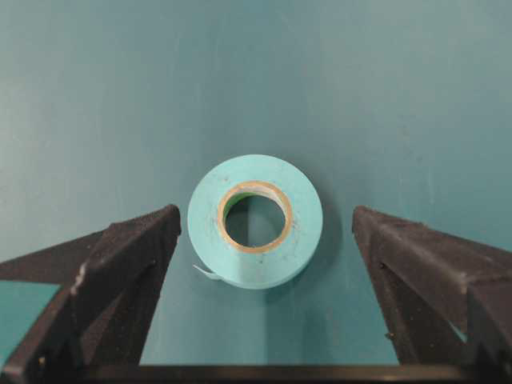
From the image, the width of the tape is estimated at 5 centimetres.
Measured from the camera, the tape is 20 centimetres away.
